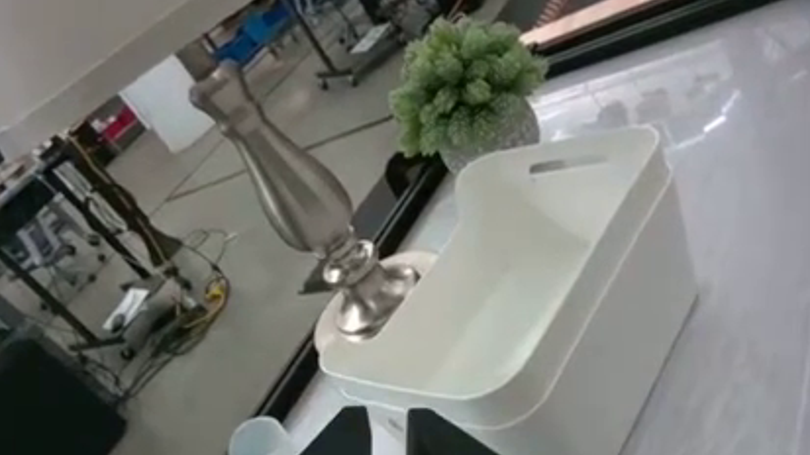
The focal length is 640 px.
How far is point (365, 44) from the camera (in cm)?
407.7
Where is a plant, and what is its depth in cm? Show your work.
Location: (471, 75)
Edge pixels: (391, 97), (546, 62)
Size in pixels = sqrt((546 - 391)**2 + (97 - 62)**2) = 159 px
Real size ~ 13.8 cm
Depth = focal length * real size / size in pixels = 640 * 13.8 / 159 = 55.5 cm
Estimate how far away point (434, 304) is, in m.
0.419
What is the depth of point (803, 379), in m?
0.302
